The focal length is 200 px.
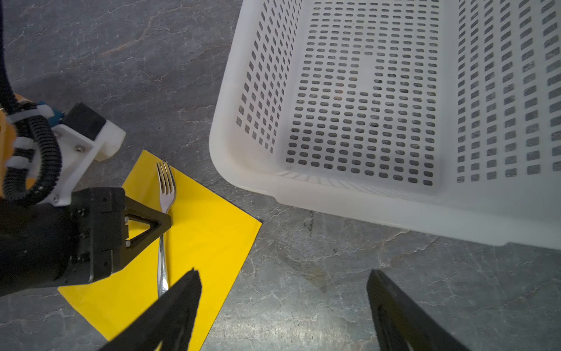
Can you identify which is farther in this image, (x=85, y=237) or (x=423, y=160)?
(x=423, y=160)

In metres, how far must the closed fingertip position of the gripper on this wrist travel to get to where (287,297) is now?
0.150

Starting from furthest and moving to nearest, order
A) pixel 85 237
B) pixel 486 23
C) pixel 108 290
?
pixel 108 290
pixel 486 23
pixel 85 237

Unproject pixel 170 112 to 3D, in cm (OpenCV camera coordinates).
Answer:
(-16.8, -7.8, 29.3)

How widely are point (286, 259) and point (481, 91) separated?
259mm

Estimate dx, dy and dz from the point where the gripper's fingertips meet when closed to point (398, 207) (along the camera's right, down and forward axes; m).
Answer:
(0.075, -0.027, 0.032)

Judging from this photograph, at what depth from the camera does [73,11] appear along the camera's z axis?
14.63 inches

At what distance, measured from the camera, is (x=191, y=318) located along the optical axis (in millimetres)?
93

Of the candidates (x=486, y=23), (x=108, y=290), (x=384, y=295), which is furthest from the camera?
(x=108, y=290)

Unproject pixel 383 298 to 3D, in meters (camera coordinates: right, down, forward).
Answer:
(0.039, 0.047, 0.077)

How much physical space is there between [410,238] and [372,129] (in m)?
0.123

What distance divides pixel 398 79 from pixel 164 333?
308 millimetres

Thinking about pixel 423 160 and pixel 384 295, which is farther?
pixel 423 160

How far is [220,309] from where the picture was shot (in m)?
0.225

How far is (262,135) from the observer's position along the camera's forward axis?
0.210 meters

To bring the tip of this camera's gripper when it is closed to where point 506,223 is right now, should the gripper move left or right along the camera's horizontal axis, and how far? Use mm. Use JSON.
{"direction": "right", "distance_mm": 133}

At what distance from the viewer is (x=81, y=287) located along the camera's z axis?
0.824ft

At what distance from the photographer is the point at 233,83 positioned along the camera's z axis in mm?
163

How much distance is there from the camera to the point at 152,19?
1.114ft

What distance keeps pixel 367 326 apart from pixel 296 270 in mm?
87

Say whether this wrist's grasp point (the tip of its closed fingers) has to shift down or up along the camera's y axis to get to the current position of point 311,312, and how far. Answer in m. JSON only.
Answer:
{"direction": "down", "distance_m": 0.095}

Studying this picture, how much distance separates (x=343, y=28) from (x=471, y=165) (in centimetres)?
22.3

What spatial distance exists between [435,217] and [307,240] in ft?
0.441

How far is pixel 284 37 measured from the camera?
0.236 m

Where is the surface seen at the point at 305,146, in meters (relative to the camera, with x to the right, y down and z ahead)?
(0.029, -0.026, 0.252)

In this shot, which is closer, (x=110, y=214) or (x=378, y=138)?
(x=110, y=214)

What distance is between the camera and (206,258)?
0.782 feet
